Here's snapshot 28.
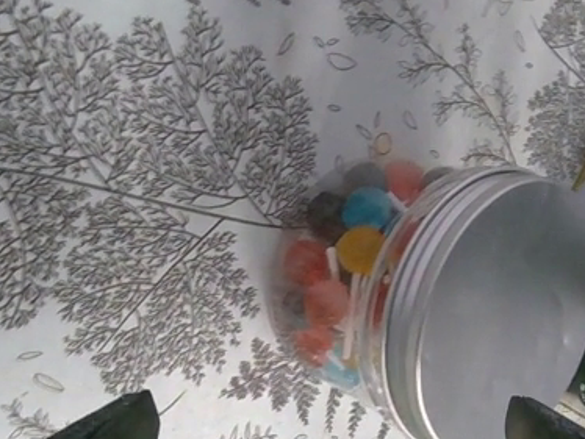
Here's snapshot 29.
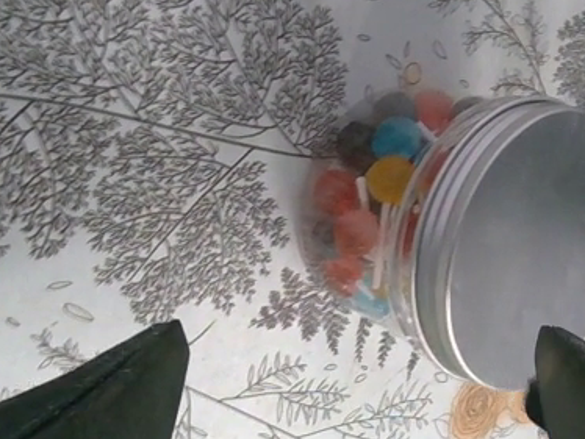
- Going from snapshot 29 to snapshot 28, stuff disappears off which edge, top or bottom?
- bottom
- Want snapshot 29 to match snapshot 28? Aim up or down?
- up
